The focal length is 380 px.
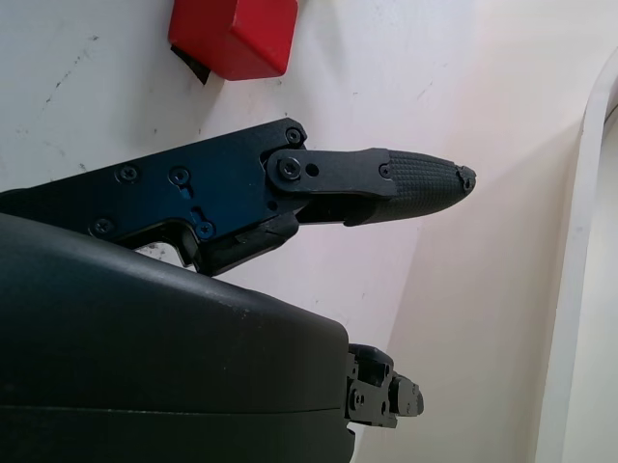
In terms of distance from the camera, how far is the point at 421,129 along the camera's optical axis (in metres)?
0.620

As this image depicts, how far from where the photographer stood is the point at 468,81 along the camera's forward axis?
2.570 ft

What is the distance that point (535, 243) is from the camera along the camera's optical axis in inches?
24.05

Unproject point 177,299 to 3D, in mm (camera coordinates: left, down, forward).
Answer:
(22, 11, 60)

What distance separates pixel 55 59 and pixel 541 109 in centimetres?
77.4

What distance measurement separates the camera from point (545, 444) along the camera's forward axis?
0.452 m

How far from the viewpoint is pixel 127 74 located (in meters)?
0.185

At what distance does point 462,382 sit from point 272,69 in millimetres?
535

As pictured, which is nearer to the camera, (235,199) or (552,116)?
(235,199)

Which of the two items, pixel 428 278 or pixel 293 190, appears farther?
pixel 428 278

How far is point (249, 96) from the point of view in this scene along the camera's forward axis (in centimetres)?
26.4

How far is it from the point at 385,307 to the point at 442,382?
0.144m

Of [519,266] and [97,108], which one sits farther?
[519,266]

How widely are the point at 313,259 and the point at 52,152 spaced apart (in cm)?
24.7

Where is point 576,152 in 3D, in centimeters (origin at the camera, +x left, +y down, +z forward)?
(-40.2, -12.3, 58.1)

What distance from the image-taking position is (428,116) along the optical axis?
2.100 ft

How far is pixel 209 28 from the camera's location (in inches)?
7.34

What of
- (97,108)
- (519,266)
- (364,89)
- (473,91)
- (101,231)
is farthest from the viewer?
(473,91)

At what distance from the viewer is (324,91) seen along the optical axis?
1.153ft

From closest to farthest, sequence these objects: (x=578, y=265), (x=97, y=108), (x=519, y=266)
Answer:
(x=97, y=108) → (x=578, y=265) → (x=519, y=266)

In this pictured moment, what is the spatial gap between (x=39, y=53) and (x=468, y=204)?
650 millimetres

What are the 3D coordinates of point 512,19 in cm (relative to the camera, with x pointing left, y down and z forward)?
(-41.8, -45.7, 80.6)

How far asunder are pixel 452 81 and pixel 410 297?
0.431 metres
